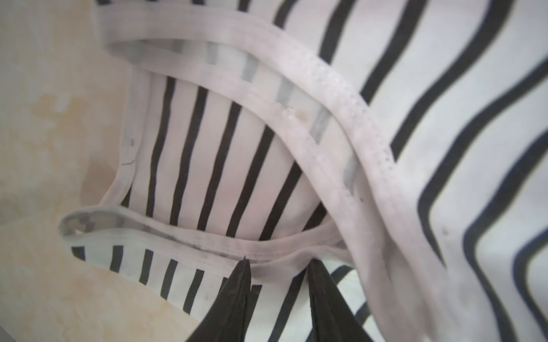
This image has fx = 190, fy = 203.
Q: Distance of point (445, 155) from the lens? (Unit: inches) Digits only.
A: 2.5
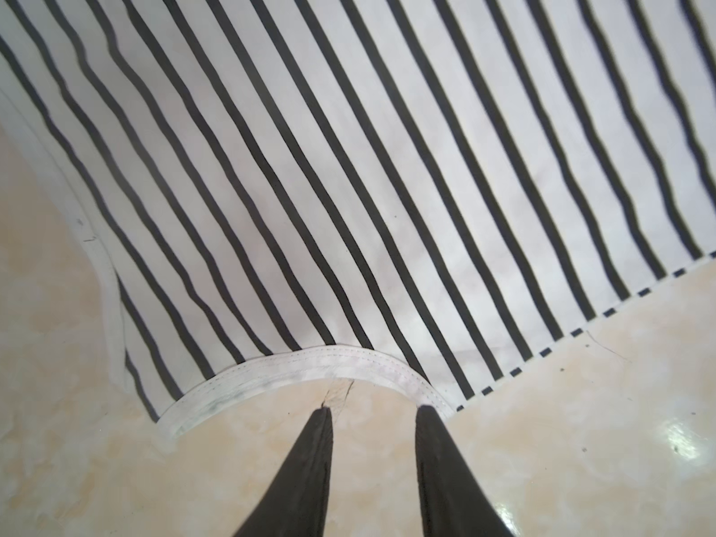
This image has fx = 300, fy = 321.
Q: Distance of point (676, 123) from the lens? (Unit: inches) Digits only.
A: 5.1
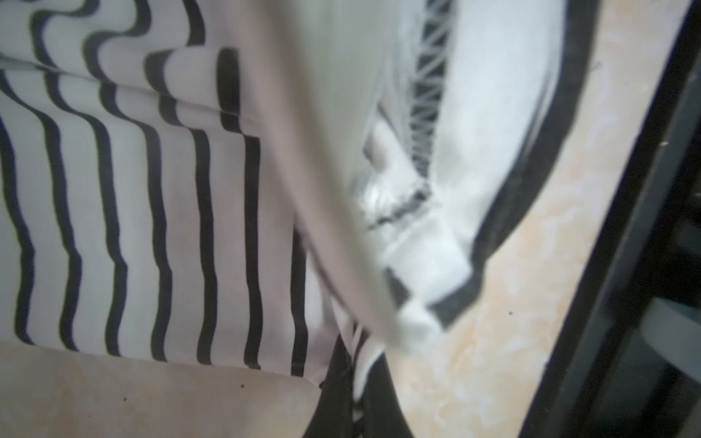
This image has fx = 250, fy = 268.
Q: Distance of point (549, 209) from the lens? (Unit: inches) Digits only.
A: 3.6
